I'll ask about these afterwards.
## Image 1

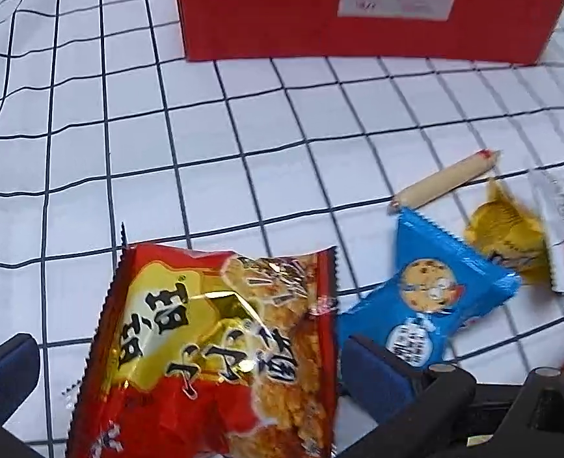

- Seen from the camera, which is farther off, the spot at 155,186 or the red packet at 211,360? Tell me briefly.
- My answer is the spot at 155,186.
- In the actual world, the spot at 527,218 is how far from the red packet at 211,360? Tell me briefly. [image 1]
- It comes to 17 centimeters.
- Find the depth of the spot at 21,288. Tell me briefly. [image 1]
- Approximately 22 centimeters.
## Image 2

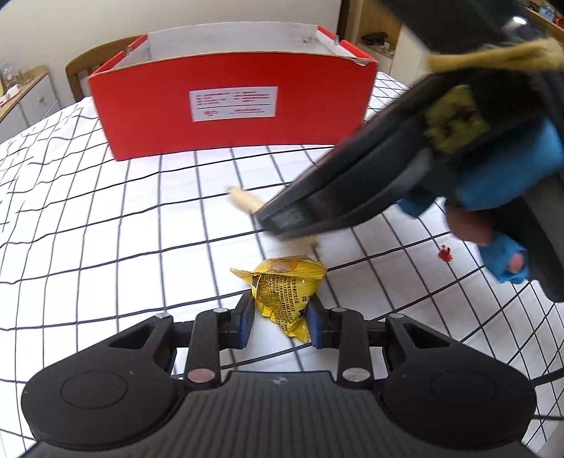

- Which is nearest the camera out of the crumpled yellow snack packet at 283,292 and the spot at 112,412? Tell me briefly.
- The spot at 112,412 is closer.
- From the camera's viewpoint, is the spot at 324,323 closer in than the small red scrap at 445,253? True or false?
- True.
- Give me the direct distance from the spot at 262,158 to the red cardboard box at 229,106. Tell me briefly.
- 6 centimeters
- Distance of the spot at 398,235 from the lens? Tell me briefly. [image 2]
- Its depth is about 22 centimeters.
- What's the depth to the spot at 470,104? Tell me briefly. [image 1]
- Roughly 32 centimeters.
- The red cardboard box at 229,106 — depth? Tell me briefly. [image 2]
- Roughly 23 centimeters from the viewpoint.
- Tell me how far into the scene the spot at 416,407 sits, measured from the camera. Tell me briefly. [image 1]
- 9 centimeters or so.
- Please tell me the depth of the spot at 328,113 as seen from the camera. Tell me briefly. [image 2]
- Estimated at 25 centimeters.
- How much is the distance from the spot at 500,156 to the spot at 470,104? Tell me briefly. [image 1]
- Best guess: 5 centimeters.
